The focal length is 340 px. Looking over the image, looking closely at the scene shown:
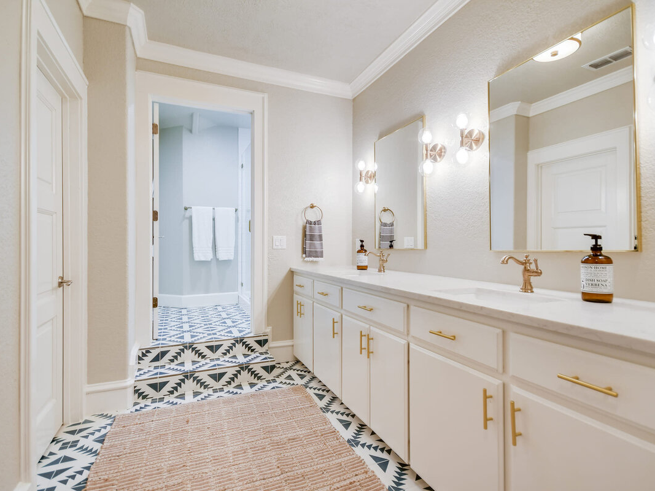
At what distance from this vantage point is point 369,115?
120 inches

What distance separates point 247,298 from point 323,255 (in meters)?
1.68

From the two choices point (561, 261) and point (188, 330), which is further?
point (188, 330)

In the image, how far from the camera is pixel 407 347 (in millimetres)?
1527

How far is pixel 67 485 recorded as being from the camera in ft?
5.00

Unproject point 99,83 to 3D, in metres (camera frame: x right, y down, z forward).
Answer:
(-1.42, -1.02, 2.16)

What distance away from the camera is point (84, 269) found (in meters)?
2.10

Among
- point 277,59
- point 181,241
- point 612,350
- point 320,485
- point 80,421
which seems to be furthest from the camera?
point 181,241

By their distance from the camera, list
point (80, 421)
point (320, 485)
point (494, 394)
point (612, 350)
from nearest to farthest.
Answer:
point (612, 350) < point (494, 394) < point (320, 485) < point (80, 421)

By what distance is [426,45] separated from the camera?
7.66ft

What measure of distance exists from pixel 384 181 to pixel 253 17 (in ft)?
4.90

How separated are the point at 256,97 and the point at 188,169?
222 cm

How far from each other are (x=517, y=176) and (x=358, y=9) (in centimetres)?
148

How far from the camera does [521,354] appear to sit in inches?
40.4

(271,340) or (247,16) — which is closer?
(247,16)

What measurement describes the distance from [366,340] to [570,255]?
103 centimetres

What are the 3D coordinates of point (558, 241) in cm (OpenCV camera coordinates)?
(102, -2, 151)

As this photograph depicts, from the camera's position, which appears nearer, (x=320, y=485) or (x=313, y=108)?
(x=320, y=485)

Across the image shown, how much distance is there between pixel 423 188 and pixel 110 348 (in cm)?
231

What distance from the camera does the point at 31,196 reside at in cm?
135

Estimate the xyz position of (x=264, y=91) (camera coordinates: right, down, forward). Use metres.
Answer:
(-0.55, -1.35, 3.00)

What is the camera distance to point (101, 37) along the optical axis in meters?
2.17

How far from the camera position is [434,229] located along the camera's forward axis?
7.41 feet
